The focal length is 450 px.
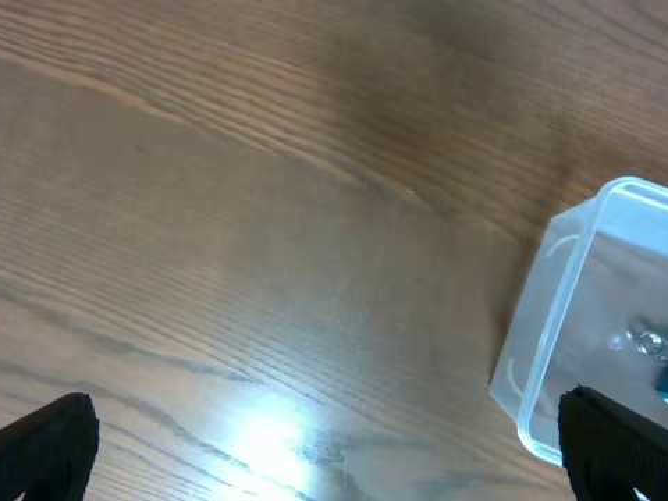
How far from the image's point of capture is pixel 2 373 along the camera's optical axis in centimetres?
37.7

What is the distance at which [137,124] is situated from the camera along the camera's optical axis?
1.276 feet

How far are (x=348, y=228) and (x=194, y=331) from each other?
154 mm

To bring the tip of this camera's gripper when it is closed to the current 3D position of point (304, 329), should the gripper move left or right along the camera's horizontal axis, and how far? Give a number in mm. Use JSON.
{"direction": "left", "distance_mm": 25}

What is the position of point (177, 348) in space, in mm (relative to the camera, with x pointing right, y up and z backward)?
(-129, -81, -375)

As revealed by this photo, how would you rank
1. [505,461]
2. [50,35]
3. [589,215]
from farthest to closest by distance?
1. [50,35]
2. [505,461]
3. [589,215]

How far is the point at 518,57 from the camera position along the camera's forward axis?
0.386 m

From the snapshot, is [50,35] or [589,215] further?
[50,35]

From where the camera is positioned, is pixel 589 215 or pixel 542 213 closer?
pixel 589 215

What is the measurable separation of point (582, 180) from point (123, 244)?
1.285ft

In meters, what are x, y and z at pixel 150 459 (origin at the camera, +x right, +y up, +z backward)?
(-0.150, -0.171, -0.370)

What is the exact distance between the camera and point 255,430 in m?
0.370

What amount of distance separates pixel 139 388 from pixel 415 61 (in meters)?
0.360

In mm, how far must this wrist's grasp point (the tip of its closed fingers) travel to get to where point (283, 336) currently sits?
285

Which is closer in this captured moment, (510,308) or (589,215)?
(589,215)

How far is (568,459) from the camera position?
91 mm

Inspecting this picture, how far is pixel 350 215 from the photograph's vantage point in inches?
14.95

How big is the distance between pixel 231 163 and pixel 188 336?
0.149 m

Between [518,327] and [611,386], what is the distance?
0.097m

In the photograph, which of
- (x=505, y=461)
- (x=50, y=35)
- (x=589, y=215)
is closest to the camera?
(x=589, y=215)

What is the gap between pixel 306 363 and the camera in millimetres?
372

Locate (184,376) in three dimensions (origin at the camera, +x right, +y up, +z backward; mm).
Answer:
(-123, -104, -374)

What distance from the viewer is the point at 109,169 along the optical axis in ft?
1.269

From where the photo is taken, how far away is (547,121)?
15.02 inches

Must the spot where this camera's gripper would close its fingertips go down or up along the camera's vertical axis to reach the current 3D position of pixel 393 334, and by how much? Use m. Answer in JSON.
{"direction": "down", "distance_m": 0.036}

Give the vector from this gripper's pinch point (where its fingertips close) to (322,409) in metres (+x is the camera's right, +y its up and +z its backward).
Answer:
(-0.011, -0.096, -0.274)

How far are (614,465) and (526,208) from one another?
0.329m
